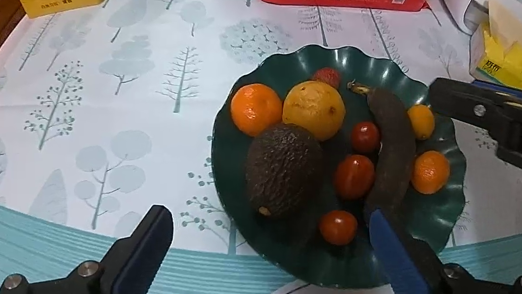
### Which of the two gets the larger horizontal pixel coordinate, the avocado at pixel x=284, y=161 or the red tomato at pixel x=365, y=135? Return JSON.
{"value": "the red tomato"}

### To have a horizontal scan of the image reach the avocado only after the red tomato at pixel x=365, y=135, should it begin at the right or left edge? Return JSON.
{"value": "right"}

